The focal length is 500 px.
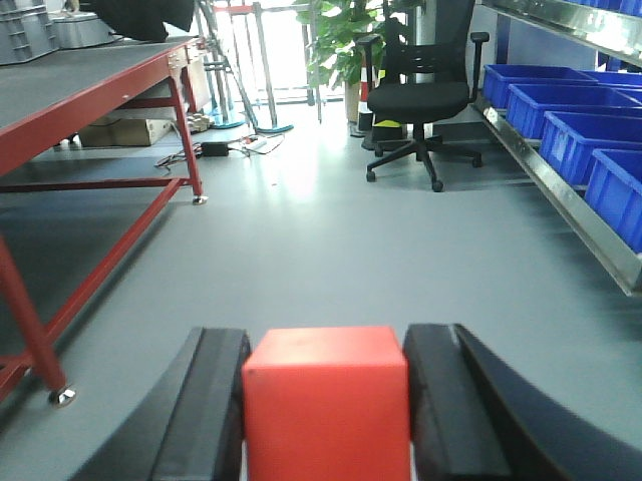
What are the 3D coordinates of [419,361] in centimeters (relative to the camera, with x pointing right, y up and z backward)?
(1.9, -2.6, -9.4)

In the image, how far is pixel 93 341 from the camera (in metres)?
1.720

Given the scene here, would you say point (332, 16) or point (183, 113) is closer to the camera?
point (183, 113)

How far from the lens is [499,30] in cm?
268.4

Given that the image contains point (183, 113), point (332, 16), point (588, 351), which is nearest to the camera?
point (588, 351)

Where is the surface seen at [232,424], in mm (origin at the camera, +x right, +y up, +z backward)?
(-15, -35, -86)

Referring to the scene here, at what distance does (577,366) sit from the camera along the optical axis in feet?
4.677

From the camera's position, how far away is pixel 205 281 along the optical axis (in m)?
1.968

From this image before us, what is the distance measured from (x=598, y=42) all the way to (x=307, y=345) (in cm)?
162.3

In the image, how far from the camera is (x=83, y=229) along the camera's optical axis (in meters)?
2.434

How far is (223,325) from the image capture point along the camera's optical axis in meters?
1.720

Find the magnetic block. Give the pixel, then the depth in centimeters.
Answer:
[325, 407], 9.2 centimeters

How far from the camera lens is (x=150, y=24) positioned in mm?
2491

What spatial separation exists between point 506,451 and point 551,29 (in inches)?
75.49

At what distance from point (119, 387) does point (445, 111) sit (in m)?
1.751

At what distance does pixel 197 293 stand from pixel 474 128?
201.1 cm

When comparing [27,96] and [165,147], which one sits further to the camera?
[165,147]

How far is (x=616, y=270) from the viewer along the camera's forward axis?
51.40 inches
